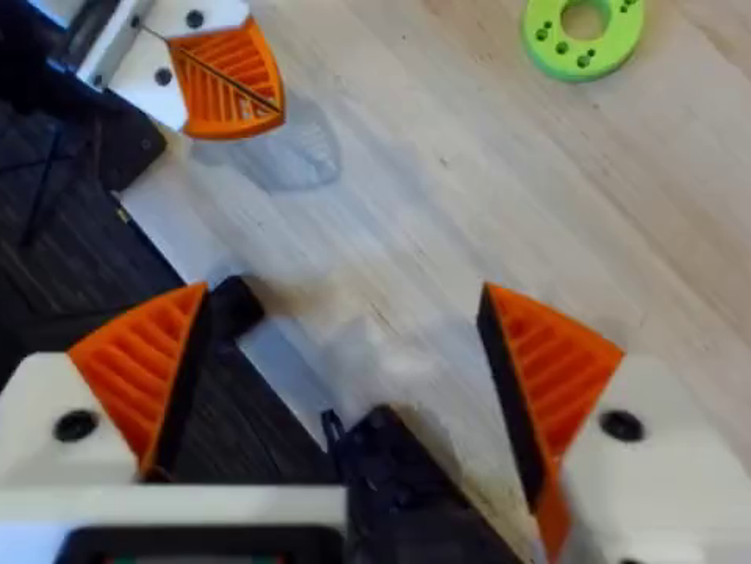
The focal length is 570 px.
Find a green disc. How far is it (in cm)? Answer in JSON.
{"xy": [571, 60], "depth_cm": 44.2}
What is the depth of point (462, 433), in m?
0.475
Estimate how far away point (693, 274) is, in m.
0.447
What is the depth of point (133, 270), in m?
1.372
